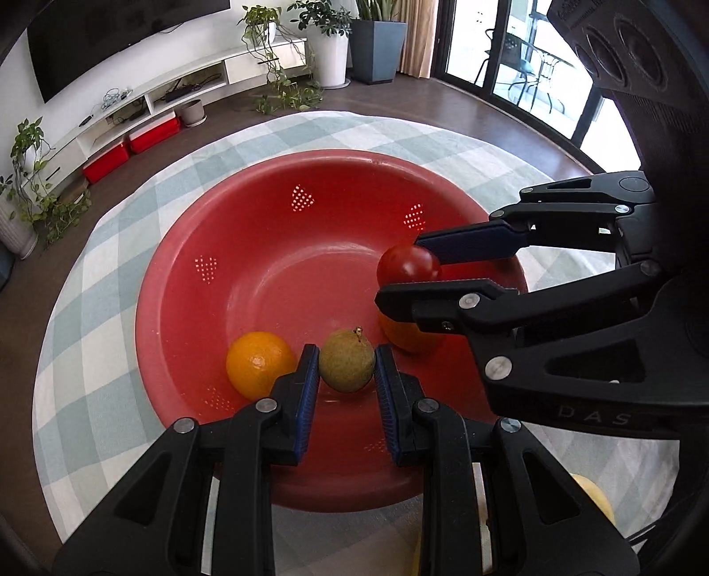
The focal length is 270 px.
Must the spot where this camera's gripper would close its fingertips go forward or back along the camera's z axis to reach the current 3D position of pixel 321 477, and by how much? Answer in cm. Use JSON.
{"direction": "back", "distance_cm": 5.0}

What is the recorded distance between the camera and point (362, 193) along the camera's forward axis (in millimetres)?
182

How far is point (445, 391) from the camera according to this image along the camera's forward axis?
12.4 centimetres

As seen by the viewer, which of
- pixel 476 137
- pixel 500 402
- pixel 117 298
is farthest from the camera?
pixel 476 137

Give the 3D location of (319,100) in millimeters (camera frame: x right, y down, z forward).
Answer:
(-161, -1169, 1463)

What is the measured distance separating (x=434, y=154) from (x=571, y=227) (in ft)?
0.764

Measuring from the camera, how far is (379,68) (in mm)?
1589

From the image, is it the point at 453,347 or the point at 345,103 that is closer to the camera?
the point at 453,347

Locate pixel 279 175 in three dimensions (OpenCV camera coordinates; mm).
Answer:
(-44, -73, 171)

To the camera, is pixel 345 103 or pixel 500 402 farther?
pixel 345 103

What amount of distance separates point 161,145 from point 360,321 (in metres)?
1.814

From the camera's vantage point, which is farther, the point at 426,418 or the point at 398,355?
the point at 398,355

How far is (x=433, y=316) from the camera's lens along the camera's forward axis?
95 millimetres

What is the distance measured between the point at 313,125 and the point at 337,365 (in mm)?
324

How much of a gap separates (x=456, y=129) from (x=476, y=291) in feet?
5.431

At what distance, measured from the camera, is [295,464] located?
6.4 centimetres

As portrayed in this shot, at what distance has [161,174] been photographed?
10.96 inches

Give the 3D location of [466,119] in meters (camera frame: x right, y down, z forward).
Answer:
(0.801, -1.079, 1.437)

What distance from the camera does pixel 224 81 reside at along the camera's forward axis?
1211mm

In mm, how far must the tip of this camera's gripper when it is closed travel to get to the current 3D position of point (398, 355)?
39

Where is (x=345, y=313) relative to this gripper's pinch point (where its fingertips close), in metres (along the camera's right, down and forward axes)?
(0.001, -0.016, 0.044)

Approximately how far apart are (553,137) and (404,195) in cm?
225.0

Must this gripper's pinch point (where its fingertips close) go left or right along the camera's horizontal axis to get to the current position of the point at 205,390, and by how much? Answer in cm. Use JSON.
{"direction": "left", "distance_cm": 6.6}

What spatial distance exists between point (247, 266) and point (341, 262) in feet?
0.213

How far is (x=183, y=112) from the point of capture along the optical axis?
1261mm

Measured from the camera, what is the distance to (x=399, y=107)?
1.450m

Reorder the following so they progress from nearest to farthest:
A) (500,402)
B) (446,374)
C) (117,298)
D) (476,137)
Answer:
(500,402) → (446,374) → (117,298) → (476,137)
